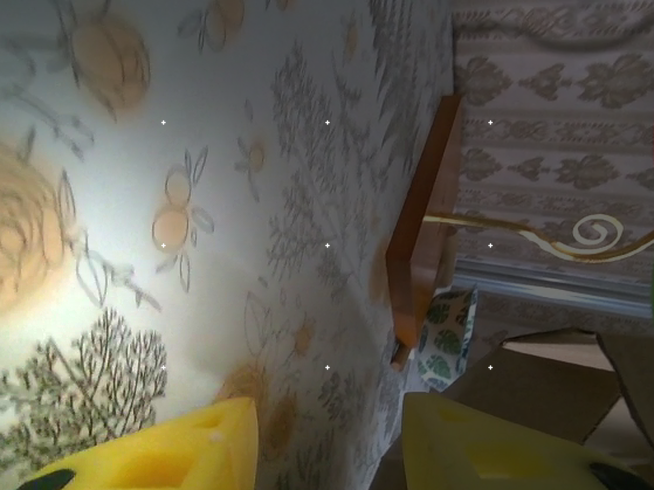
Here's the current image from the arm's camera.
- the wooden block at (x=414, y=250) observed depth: 320 mm
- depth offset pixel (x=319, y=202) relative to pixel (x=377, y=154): -69 mm
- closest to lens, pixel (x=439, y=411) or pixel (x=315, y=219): Pixel (x=439, y=411)
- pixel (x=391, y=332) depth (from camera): 374 mm
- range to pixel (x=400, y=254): 316 mm
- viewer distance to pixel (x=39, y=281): 80 mm
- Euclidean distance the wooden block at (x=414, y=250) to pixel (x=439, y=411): 244 mm
